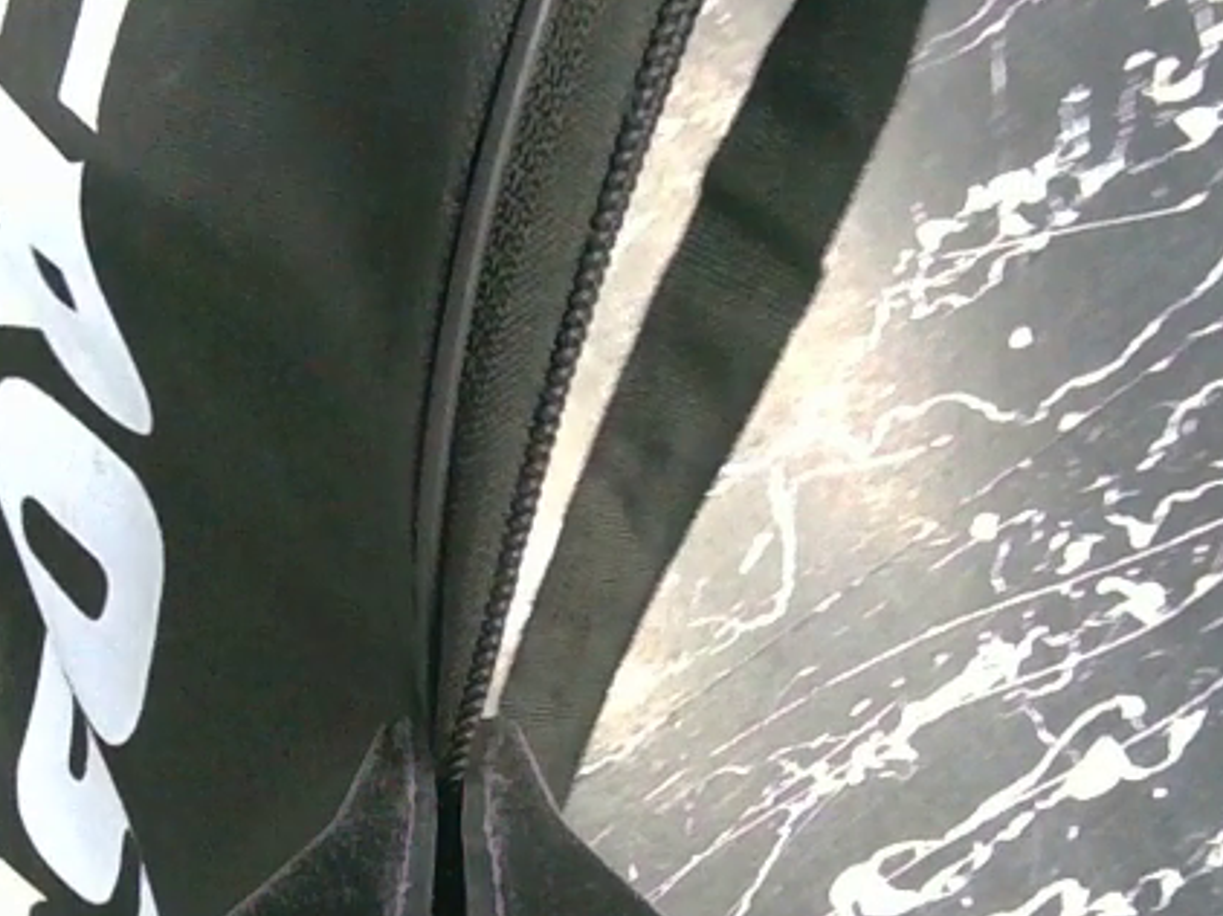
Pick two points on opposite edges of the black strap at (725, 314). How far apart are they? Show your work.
Physical size ≈ 3.5 cm
Edges: (658, 286), (786, 341)
Size in pixels = √((786 - 658)² + (341 - 286)²) = 139 px
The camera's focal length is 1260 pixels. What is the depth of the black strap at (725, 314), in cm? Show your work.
Depth = focal length × physical size / size in pixels = 1260 × 3.5 / 139 = 31.7 cm
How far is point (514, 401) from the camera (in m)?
0.119
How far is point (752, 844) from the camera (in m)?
0.323
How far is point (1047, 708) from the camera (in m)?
0.337
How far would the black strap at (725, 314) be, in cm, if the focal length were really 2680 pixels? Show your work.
Depth = focal length × physical size / size in pixels = 2680 × 3.5 / 139 = 67.5 cm
